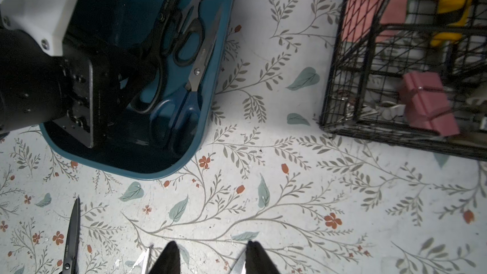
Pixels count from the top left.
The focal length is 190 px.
offset from gripper axis to the bluish-handled scissors at [182, 99] (inches; count right and up as positive) = [-1.5, +1.3]
